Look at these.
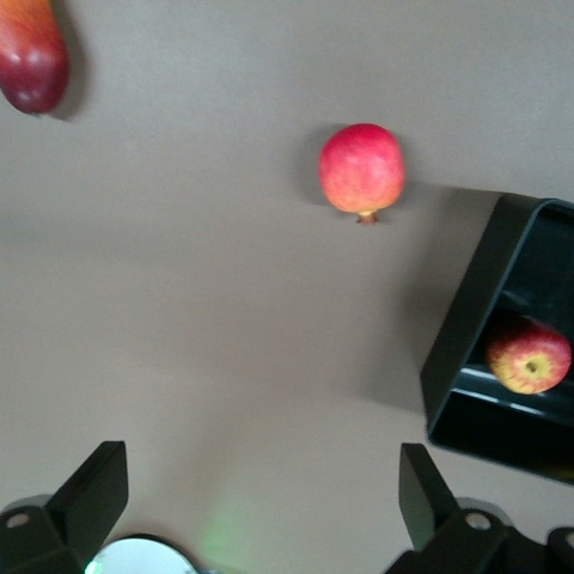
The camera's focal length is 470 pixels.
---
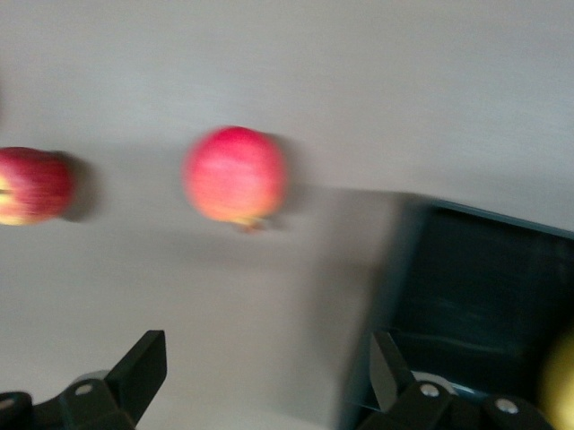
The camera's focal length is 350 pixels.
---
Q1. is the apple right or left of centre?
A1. Left.

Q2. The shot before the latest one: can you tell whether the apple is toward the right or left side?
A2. Right.

